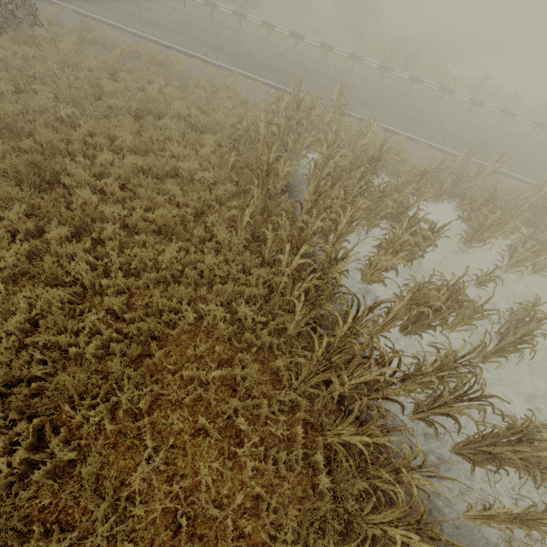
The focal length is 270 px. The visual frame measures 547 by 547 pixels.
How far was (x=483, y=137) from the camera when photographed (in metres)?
14.7

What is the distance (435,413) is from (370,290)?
10.1ft

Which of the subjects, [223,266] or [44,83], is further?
[44,83]

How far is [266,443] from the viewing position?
4289mm

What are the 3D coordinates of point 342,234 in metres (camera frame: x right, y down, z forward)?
(1.63, -0.92, 6.49)

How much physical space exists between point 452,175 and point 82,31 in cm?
1628

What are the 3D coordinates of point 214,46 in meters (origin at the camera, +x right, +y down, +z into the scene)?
(-3.11, -11.88, 14.32)

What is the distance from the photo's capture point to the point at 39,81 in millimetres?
8867

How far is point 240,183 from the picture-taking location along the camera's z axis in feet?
25.7

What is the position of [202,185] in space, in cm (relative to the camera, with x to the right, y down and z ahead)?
(-188, -231, 721)

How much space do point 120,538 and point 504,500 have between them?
6.07 m

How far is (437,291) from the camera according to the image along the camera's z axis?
6.12 metres

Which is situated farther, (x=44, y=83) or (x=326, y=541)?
(x=44, y=83)

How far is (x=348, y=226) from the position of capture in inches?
248

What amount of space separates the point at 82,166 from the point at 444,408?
930 cm

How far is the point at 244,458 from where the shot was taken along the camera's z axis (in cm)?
389

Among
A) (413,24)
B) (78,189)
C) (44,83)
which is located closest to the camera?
(78,189)

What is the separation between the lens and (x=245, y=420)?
4.41 metres

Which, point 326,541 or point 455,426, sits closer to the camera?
point 326,541

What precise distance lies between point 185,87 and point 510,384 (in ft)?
47.8

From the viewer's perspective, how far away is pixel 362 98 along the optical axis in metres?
14.3

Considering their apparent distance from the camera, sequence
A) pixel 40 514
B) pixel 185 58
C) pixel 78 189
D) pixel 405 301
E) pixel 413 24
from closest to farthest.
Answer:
pixel 40 514 < pixel 405 301 < pixel 78 189 < pixel 185 58 < pixel 413 24
